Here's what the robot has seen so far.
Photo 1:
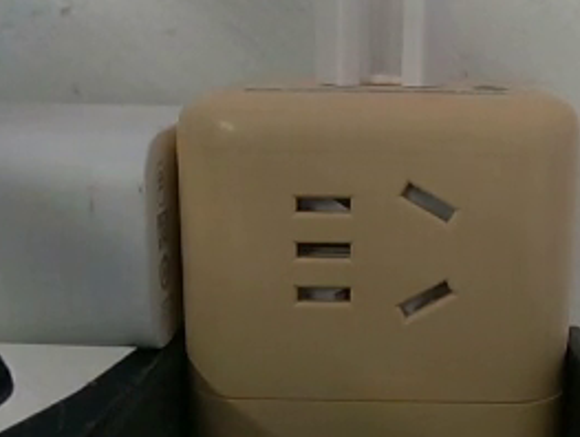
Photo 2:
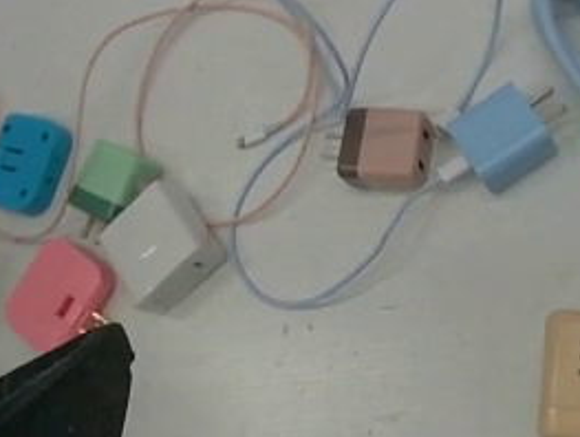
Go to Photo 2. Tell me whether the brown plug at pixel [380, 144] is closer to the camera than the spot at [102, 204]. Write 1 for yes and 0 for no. 1
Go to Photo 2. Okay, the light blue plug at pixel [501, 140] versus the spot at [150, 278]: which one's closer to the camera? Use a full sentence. Weighing the light blue plug at pixel [501, 140] against the spot at [150, 278] for camera distance, the nearer is the light blue plug at pixel [501, 140].
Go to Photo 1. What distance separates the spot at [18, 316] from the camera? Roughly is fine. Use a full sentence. The z-distance from the camera to the spot at [18, 316] is 0.12 m.
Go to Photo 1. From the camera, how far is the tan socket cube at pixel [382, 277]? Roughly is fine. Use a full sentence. Measured from the camera, the tan socket cube at pixel [382, 277] is 0.12 m away.
